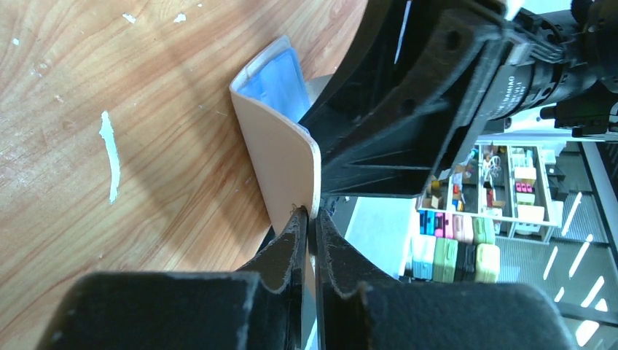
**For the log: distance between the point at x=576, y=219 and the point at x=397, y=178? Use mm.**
~5161 millimeters

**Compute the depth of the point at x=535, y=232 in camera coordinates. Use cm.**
~406.1 centimeters

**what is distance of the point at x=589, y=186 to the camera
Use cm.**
~418.9 centimeters

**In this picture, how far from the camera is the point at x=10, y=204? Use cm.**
~9.3 centimeters

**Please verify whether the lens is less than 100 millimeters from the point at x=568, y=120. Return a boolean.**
false

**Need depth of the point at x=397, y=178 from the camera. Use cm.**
~18.8 centimeters

